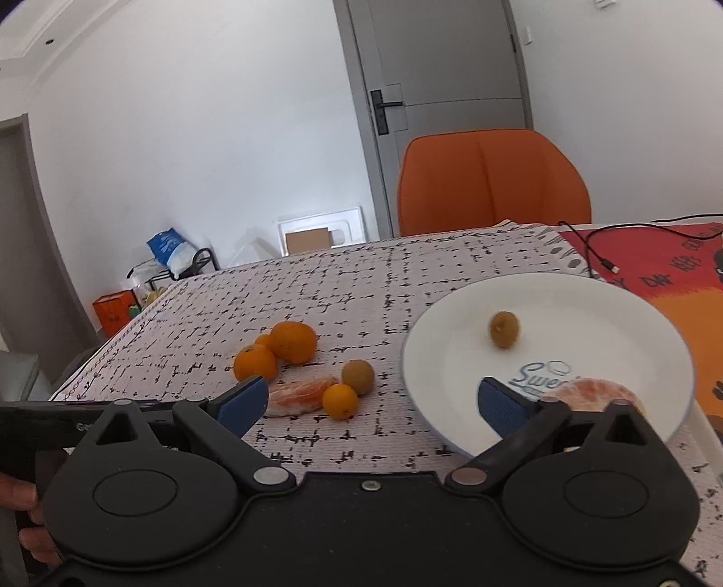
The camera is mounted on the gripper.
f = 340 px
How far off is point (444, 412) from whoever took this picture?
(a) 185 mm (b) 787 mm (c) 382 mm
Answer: a
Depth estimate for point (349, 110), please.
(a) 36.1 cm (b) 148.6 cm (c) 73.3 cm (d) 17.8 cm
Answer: b
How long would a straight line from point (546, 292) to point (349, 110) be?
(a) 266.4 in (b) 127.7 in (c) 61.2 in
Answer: c
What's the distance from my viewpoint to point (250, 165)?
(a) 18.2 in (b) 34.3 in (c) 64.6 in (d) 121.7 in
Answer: c
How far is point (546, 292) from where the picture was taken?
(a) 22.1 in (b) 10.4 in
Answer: b
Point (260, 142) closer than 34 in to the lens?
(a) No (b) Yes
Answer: a
